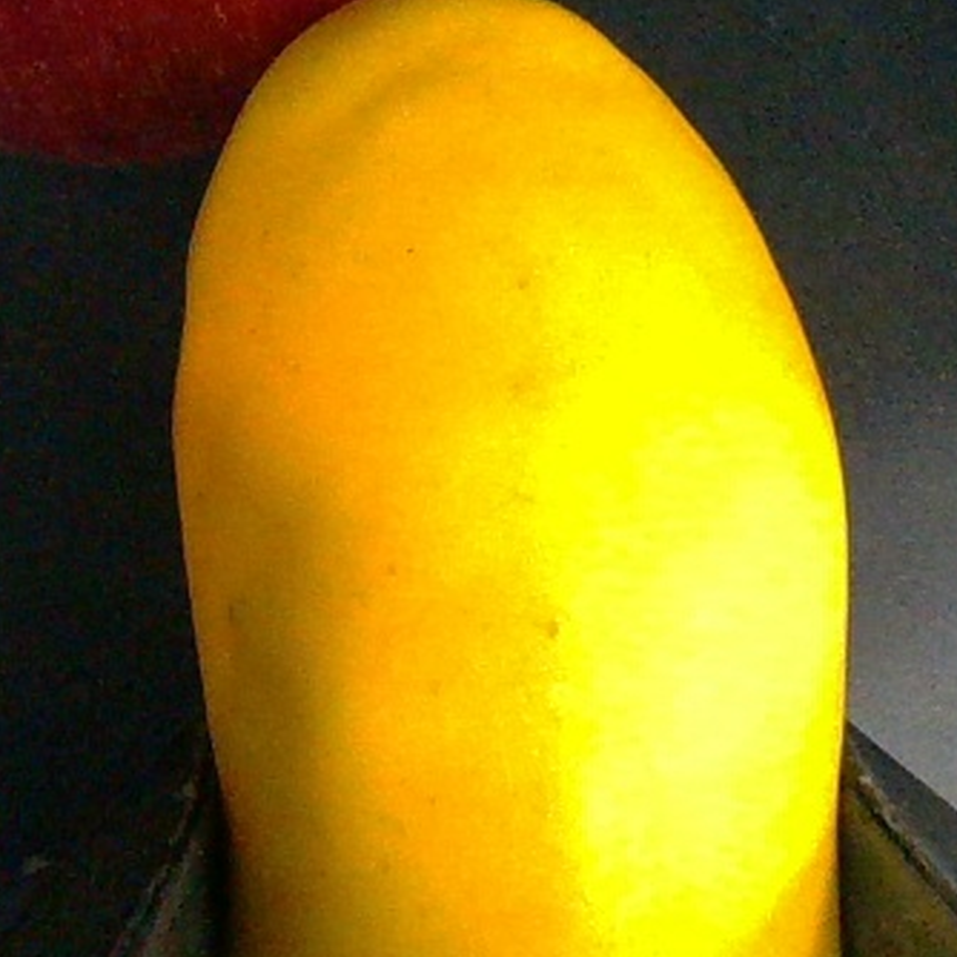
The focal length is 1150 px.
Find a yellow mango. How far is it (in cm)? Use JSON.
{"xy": [508, 479], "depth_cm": 7.2}
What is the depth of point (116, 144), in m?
0.11
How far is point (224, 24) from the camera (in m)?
0.10
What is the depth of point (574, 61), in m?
0.09
